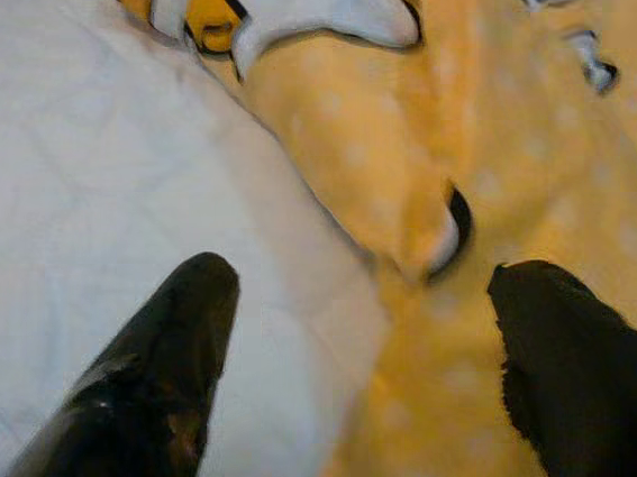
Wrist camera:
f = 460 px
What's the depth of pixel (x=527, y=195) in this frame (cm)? 15.9 centimetres
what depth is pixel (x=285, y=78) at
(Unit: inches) 9.0 inches
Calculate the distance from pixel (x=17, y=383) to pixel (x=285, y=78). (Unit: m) 0.191 metres
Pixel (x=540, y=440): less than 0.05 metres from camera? no
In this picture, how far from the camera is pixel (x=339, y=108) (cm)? 20.4 centimetres
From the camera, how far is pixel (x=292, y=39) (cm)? 22.8 centimetres
